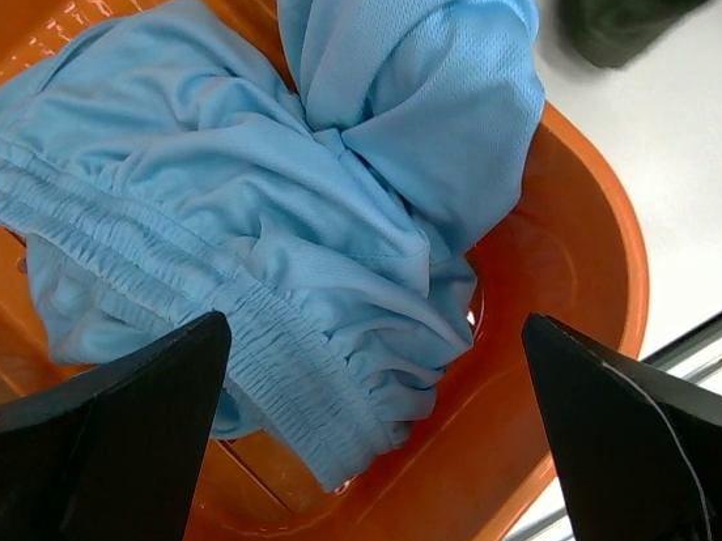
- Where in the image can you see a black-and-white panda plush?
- can't see any black-and-white panda plush
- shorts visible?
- yes
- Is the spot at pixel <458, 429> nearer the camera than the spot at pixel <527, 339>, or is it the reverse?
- the spot at pixel <527, 339>
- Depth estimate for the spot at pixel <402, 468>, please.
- 27.8 cm
